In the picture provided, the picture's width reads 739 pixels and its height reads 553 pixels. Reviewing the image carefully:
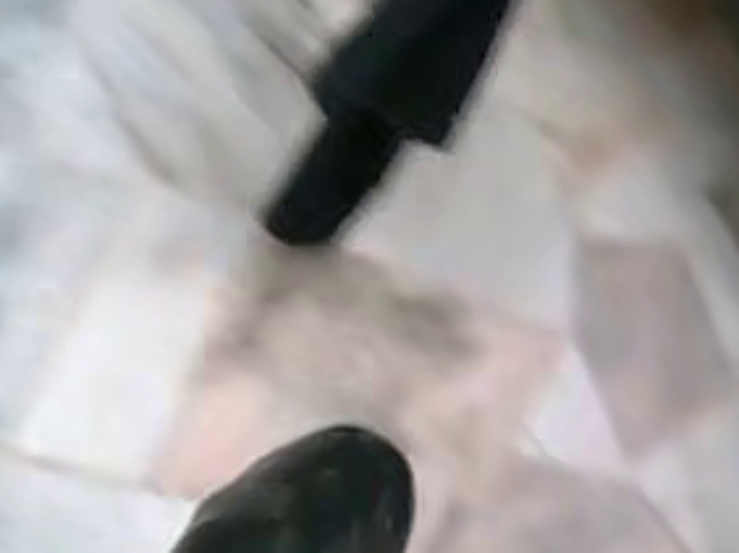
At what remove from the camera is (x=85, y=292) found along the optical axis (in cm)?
97.9

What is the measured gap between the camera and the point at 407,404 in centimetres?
107.4

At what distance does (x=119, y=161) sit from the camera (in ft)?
3.447

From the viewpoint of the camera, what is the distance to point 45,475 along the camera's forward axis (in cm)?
89.7

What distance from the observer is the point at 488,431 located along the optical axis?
3.630 feet

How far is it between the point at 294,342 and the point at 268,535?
97.7 cm

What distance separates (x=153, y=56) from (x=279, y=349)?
318 mm

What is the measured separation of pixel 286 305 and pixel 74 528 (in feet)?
0.964

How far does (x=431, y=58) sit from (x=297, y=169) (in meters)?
0.292

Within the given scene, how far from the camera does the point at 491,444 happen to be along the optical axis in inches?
43.34

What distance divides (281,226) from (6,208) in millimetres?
239

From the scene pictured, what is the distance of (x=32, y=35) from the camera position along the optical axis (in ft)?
3.511

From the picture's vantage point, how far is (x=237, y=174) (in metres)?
1.106

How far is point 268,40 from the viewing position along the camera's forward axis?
1.199 m

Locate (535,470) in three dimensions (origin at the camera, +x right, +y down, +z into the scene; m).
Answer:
(0.178, 0.207, 1.113)

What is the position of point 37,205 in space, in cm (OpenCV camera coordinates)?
(-28.2, -5.7, 99.7)

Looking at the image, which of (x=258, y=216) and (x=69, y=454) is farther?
(x=258, y=216)

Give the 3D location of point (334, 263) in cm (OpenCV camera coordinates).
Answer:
(-3.2, -1.1, 111.3)

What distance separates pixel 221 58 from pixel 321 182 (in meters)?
0.222
